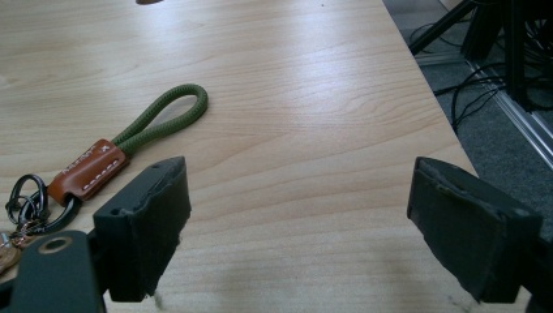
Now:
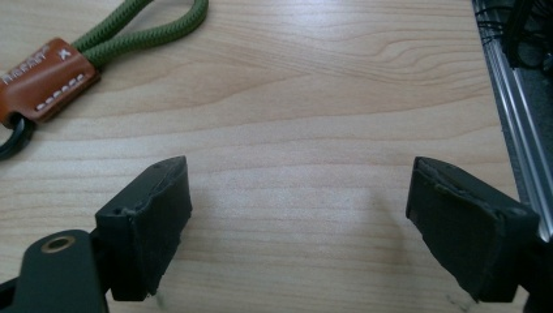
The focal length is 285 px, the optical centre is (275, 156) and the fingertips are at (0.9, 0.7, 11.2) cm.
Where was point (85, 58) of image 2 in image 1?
[119, 149]
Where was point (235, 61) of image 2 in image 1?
[229, 134]
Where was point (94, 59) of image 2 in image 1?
[126, 149]
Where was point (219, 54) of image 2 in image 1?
[217, 131]
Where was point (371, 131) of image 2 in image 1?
[344, 166]
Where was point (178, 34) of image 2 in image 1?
[186, 123]
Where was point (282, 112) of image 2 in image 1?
[268, 164]
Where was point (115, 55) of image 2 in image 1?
[141, 144]
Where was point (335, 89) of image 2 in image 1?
[312, 140]
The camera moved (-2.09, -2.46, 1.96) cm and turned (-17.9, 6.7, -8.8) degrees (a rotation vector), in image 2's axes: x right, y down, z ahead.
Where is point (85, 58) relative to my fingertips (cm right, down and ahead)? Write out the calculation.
Match in image 1: (119, 149)
Lens distortion: small
Corrected for the turn = (119, 149) rotated by (17.9, -6.7, 8.8) degrees = (69, 21)
Shift in y = 21 - 58 = -37 px
Pixels from centre = 21 - 156 = -135 px
Depth = (focal length · move down - pixels from centre · move ahead) / shift = (285 · (-2.46) - (-135) · 1.96) / (-37) = (-701.1 - (-264.6)) / (-37) = -436.5 / (-37) = 11.8 cm
Right of the camera = (x - centre x) · depth / focal length = (85 - 275) · 11.8 / 285 = -7.9 cm
Down from the camera = (y - centre y) · depth / focal length = (58 - 156) · 11.8 / 285 = -4.1 cm
Offset = (right, down, depth) - fingertips = (-7.9, -4.1, 11.8) - (0.9, 0.7, 11.2) = (-8.8, -4.8, 0.6) cm
If I closed now, would that point be between the fingertips? no
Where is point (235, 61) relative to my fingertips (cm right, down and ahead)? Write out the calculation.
Match in image 1: (229, 134)
Lens distortion: small
Corrected for the turn = (229, 134) rotated by (17.9, -6.7, 8.8) degrees = (200, 27)
Shift in x = 200 - 235 = -35 px
Pixels from centre = 200 - 275 = -75 px
Depth = (focal length · move right - pixels from centre · move ahead) / shift = (285 · (-2.09) - (-75) · 1.96) / (-35) = (-595.65 - (-147)) / (-35) = -448.65 / (-35) = 12.8 cm
Right of the camera = (x - centre x) · depth / focal length = (235 - 275) · 12.8 / 285 = -1.8 cm
Down from the camera = (y - centre y) · depth / focal length = (61 - 156) · 12.8 / 285 = -4.3 cm
Offset = (right, down, depth) - fingertips = (-1.8, -4.3, 12.8) - (0.9, 0.7, 11.2) = (-2.7, -5.0, 1.6) cm
If I closed now, would that point be between the fingertips? no
